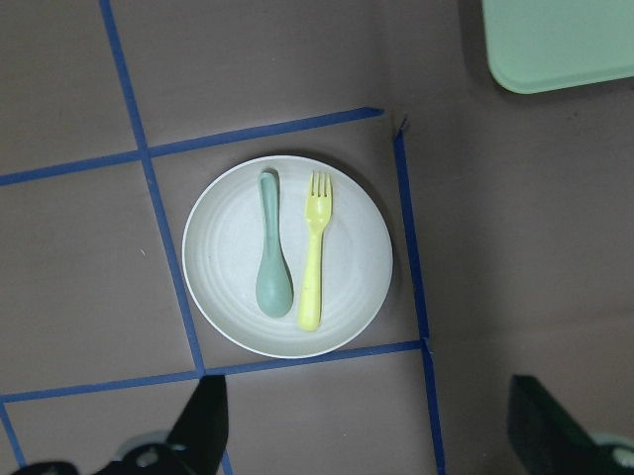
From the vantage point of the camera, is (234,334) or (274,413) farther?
(274,413)

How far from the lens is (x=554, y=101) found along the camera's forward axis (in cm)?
41.6

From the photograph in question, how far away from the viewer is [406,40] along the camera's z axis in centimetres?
40.8

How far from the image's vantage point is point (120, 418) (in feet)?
1.713

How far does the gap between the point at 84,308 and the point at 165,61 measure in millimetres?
268

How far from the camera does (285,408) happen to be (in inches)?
20.11

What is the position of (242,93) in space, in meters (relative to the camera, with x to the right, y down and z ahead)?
(-0.076, -0.132, 0.426)

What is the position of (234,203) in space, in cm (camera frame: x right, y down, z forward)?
(-8.9, -3.2, 45.3)

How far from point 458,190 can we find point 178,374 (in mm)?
352

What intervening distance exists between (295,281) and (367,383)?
138 mm

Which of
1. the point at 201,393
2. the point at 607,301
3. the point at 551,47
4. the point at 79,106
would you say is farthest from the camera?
the point at 607,301

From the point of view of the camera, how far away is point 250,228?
460 millimetres

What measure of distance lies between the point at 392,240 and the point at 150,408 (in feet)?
1.076

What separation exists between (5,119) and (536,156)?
50.2cm

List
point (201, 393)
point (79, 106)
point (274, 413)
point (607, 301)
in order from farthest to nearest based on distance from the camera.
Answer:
point (274, 413) → point (607, 301) → point (79, 106) → point (201, 393)

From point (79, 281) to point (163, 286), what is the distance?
8.8 cm

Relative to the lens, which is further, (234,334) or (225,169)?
(234,334)

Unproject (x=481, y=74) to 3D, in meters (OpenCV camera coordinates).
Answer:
(0.140, -0.144, 0.413)

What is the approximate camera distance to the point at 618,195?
1.429 ft

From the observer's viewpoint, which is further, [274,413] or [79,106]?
[274,413]

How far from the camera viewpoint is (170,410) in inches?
20.36

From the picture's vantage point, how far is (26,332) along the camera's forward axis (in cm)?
49.9

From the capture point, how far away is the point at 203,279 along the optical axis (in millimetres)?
468
